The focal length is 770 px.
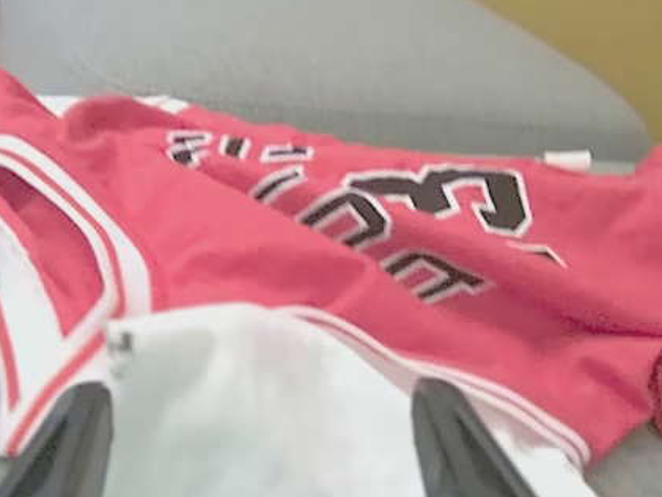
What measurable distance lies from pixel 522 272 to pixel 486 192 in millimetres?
80

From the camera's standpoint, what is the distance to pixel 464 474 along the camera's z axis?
0.09 meters

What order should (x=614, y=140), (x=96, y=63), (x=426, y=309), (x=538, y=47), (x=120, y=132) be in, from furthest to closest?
(x=538, y=47)
(x=614, y=140)
(x=96, y=63)
(x=120, y=132)
(x=426, y=309)

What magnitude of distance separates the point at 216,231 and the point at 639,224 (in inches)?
7.39

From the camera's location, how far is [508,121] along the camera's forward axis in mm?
671

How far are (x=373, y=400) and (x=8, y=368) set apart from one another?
9.4 centimetres

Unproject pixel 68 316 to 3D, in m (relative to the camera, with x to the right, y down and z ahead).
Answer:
(-0.072, 0.019, 0.205)

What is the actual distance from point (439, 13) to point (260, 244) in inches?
25.58

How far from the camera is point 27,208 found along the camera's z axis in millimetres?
247

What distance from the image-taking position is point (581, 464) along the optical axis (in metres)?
0.20

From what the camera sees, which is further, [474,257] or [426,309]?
[474,257]

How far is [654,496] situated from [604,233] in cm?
14.5

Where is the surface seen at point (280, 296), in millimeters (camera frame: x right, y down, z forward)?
(-15, 14, 228)

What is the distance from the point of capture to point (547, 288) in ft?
0.82

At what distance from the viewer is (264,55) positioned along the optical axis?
615mm

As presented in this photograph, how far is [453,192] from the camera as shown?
12.82 inches

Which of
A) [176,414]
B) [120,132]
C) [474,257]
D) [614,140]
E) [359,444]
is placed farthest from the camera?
[614,140]

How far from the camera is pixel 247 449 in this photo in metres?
0.14

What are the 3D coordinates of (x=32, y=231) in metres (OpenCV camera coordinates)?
(-0.094, -0.005, 0.236)

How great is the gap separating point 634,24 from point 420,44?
0.936ft

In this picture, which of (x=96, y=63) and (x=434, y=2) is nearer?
(x=96, y=63)

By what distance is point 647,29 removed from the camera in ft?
2.76
